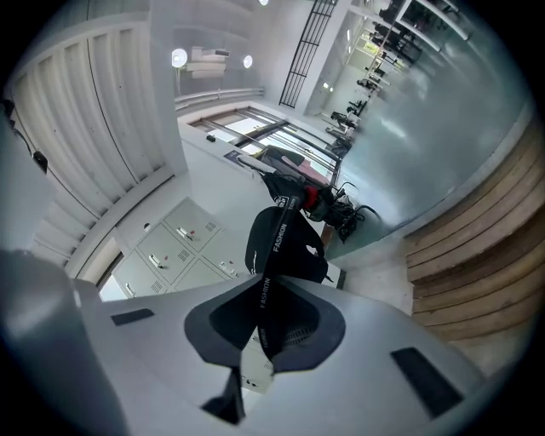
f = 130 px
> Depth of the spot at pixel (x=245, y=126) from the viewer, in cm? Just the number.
369.4
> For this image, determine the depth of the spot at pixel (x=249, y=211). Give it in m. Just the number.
1.649
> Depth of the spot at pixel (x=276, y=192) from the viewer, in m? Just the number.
1.142
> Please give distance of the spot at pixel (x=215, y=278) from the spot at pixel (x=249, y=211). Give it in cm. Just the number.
100.1
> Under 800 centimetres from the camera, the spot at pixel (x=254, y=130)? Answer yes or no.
Yes.
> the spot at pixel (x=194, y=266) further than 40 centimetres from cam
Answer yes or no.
Yes.
